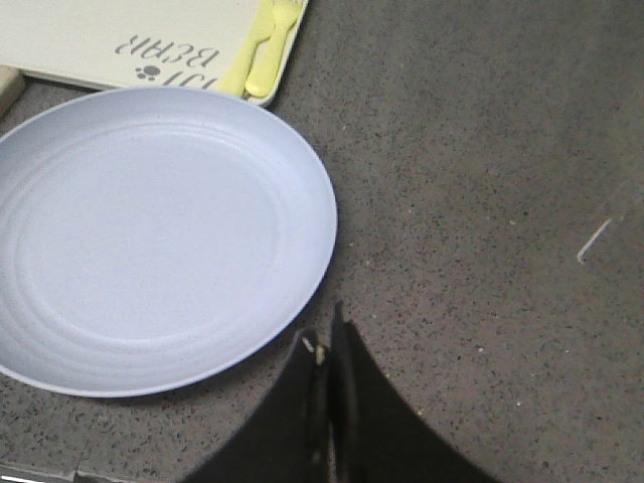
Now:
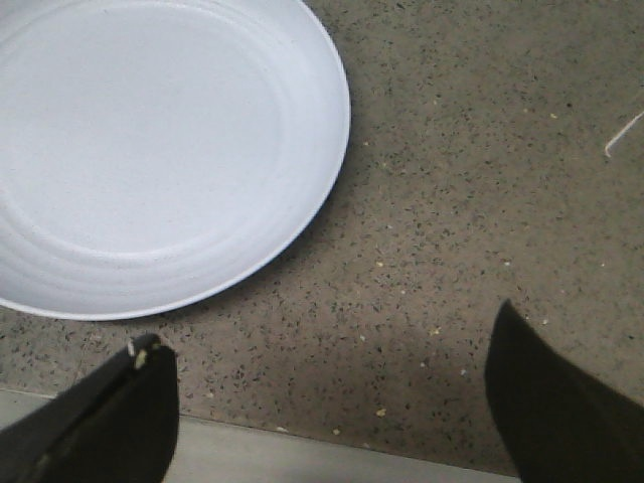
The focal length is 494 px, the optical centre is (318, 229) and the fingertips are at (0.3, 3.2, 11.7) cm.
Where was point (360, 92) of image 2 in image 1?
[346, 202]
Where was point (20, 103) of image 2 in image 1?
[53, 212]
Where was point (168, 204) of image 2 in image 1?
[176, 297]
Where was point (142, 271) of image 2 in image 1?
[150, 356]
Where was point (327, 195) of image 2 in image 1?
[317, 286]
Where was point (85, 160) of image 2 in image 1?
[105, 259]
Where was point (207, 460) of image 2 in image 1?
out of view
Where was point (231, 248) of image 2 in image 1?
[232, 334]
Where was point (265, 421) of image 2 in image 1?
out of view
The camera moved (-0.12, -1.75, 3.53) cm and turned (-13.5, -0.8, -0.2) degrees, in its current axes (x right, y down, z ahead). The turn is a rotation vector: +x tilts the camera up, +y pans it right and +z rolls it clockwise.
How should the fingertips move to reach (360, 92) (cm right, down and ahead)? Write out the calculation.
Match in image 1: (346, 202)
Lens distortion: small
Without the rotation = (346, 202) rotated by (13.5, 0.8, 0.2) degrees = (355, 81)
Disparity in y = 81 - 92 = -11 px
Pixels from centre = 81 - 229 = -148 px
Depth = (focal length * move down - pixels from centre * move ahead) / disparity = (494 * (-1.75) - (-148) * 3.53) / (-11) = (-864.5 - (-522.44)) / (-11) = -342.06 / (-11) = 31.1 cm
Right of the camera = (x - centre x) * depth / focal length = (360 - 318) * 31.1 / 494 = 2.6 cm
Down from the camera = (y - centre y) * depth / focal length = (92 - 229) * 31.1 / 494 = -8.6 cm
From the fingertips = (right, down, depth) - fingertips = (2.6, -8.6, 31.1) - (0.3, 3.2, 11.7) = (2.3, -11.8, 19.4) cm
If I closed now, would that point be between the fingertips? no
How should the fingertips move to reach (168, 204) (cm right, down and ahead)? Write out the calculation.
Match in image 1: (176, 297)
Lens distortion: small, but the shift is too small to rely on once the turn is undone
Depth ≈ 26.0 cm
Right of the camera = (x - centre x) * depth / focal length = (168 - 318) * 26.0 / 494 = -7.9 cm
Down from the camera = (y - centre y) * depth / focal length = (204 - 229) * 26.0 / 494 = -1.3 cm
From the fingertips = (right, down, depth) - fingertips = (-7.9, -1.3, 26.0) - (0.3, 3.2, 11.7) = (-8.2, -4.5, 14.3) cm
If I closed now, would that point be between the fingertips? no
